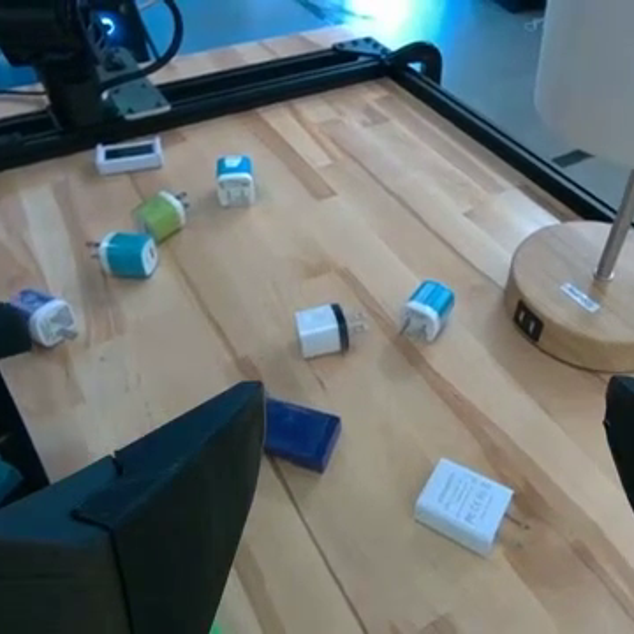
Which direction, right or left, do you sweep the dark blue block at pixel (302,430) to get it farther from the gripper, as the camera sees it?
left
Would 'it's to the left of the white adapter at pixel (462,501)' be a correct hint for locating the dark blue block at pixel (302,430) in this photo?
yes
